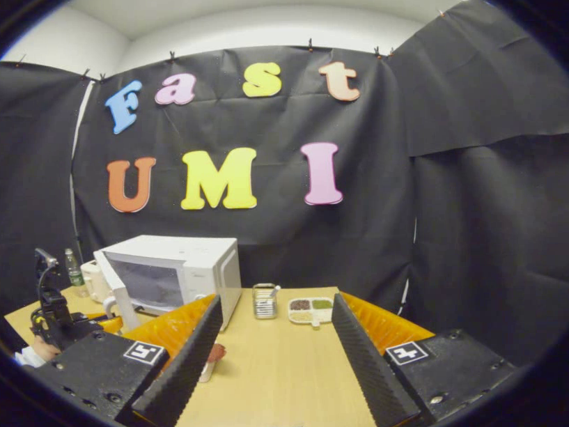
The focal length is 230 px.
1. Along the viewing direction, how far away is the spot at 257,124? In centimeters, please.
Estimated at 95.3cm.
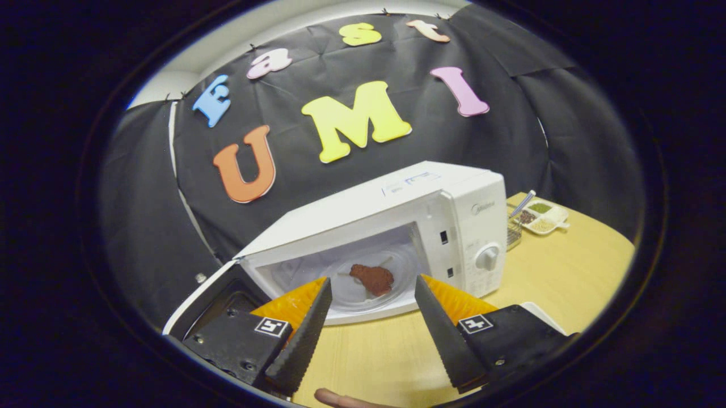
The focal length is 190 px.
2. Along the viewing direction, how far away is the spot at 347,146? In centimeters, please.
Estimated at 61.9cm.
